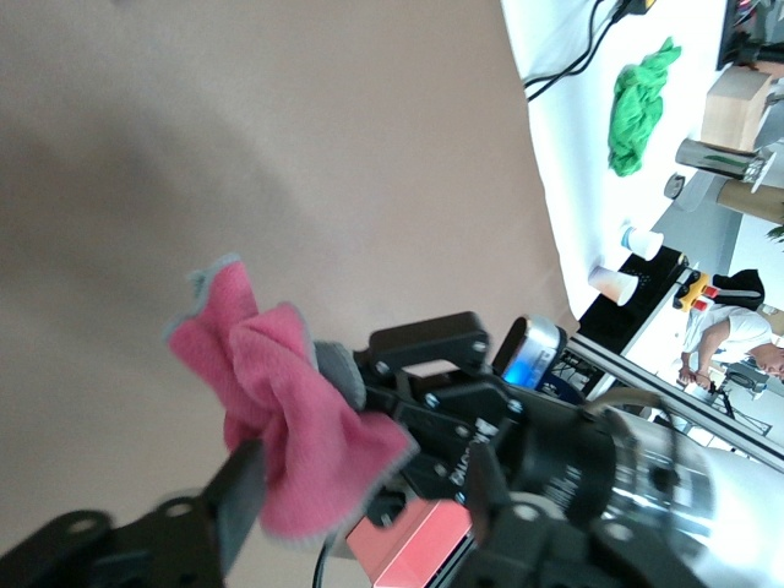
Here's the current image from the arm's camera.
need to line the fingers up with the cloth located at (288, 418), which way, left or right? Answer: Left
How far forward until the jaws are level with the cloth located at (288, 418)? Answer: Approximately 2.9 centimeters
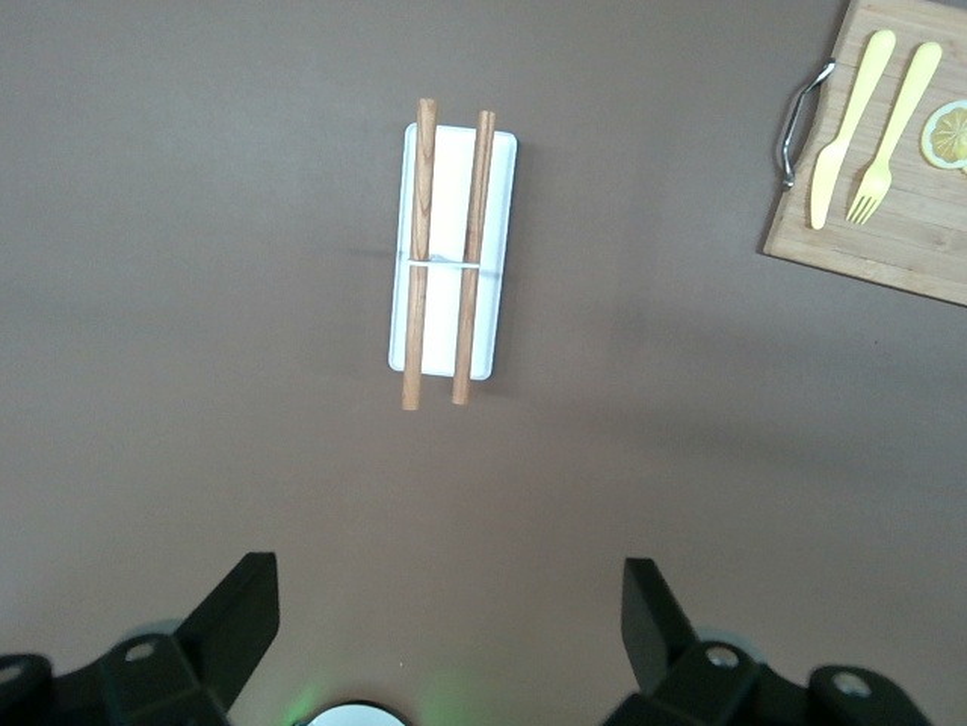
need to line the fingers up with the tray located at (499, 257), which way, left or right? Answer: Right
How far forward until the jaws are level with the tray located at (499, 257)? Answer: Approximately 42.8 centimeters
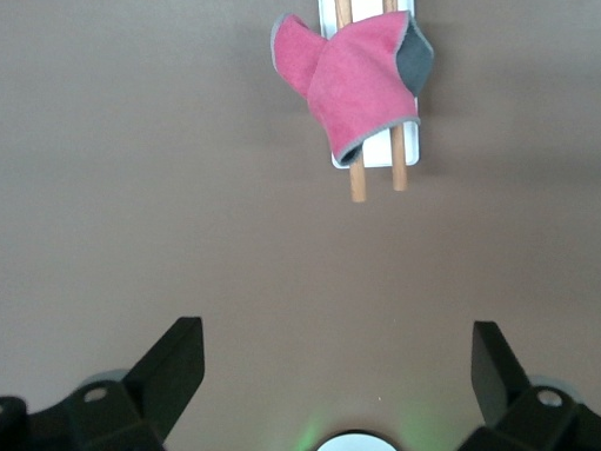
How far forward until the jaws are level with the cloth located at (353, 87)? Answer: Approximately 23.2 centimeters
